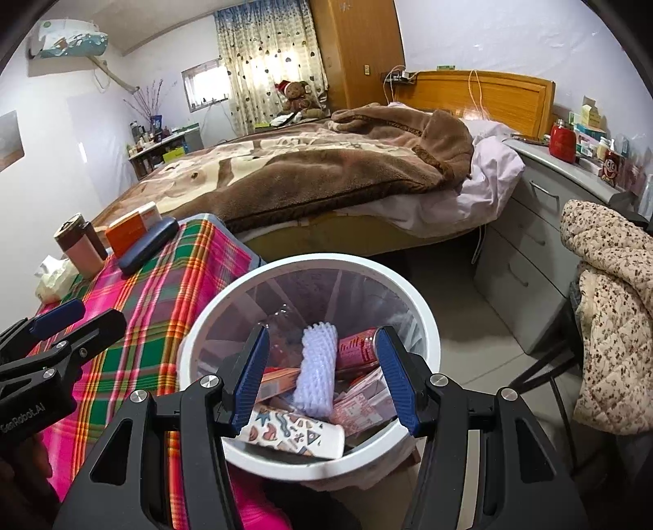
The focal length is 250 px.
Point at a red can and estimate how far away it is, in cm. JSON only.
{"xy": [357, 347], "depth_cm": 25.0}
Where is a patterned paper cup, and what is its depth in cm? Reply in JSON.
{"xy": [294, 434], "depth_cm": 15.8}
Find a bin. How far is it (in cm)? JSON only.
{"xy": [425, 326], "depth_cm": 19.8}
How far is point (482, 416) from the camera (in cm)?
6.1
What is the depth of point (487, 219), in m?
0.532
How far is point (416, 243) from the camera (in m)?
0.706
